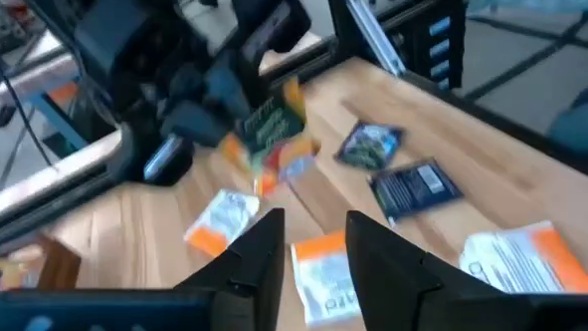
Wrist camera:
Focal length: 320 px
Measured from the camera, the point at <197, 219> is 40.7 cm away.
The point at <56, 244> has a depth from the camera of 38.8 cm.
In this image, the depth of the point at <376, 300> is roughly 8.0 cm.
The point at <443, 187> appears at a camera distance of 32.3 cm.
